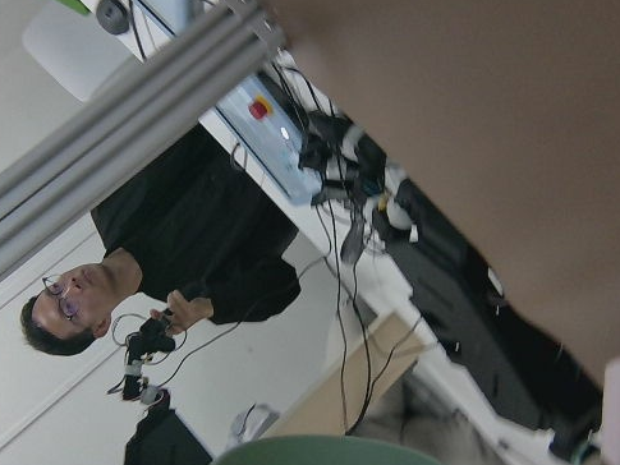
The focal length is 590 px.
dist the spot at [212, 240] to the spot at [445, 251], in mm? About 1023 millimeters
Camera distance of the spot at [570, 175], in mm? About 410 millimeters
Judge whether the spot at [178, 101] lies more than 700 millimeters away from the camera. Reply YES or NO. NO
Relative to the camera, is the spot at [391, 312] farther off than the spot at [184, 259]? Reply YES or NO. NO
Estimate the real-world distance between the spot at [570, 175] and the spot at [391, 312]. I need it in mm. About 769 millimeters
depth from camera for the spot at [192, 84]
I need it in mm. About 512 millimeters
